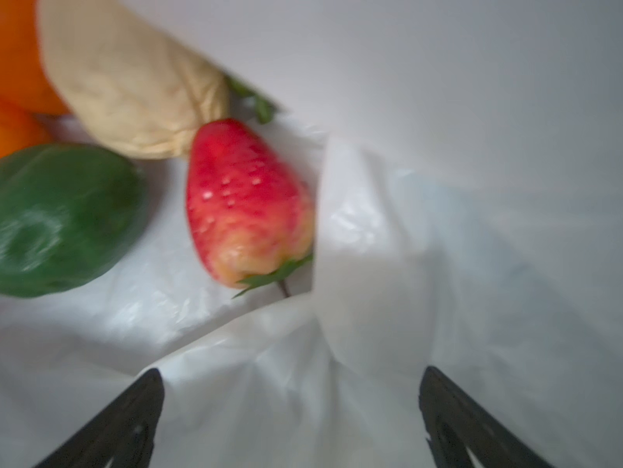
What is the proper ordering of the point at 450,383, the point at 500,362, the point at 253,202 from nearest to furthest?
1. the point at 450,383
2. the point at 253,202
3. the point at 500,362

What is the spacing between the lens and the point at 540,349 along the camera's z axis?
0.139 m

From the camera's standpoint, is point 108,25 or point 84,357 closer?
point 108,25

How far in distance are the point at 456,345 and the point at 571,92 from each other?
0.139 metres

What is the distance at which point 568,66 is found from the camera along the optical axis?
149 mm

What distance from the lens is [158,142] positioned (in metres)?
0.121

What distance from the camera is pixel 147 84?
0.353 ft

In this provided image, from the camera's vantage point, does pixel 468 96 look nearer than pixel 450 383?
No

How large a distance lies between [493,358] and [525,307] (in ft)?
0.093

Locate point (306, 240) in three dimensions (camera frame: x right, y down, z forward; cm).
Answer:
(-0.3, 0.3, 12.2)

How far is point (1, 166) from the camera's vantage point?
0.342 ft

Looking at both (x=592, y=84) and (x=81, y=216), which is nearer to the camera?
(x=81, y=216)

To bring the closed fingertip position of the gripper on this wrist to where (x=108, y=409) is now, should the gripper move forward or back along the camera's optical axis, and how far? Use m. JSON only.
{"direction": "back", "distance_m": 0.026}

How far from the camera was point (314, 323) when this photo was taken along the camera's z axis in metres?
0.146

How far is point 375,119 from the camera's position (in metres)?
0.149

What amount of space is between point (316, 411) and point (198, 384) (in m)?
0.068

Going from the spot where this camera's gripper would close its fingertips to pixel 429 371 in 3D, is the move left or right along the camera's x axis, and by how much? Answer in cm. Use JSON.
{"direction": "right", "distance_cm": 4.8}

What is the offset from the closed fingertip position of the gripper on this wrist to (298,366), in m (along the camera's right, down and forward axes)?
(0.000, 0.019, 0.051)

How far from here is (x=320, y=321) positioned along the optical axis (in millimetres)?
144

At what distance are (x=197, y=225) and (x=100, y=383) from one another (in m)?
0.125

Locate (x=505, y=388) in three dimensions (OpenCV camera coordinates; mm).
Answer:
(97, 73, 140)

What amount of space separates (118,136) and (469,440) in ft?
0.550

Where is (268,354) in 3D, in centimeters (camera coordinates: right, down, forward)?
(-2.4, 6.3, 14.6)

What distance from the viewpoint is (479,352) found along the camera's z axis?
0.139m

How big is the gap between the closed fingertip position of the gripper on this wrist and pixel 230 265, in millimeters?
48

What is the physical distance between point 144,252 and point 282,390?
0.111 m

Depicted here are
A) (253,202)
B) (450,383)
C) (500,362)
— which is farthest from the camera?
(500,362)
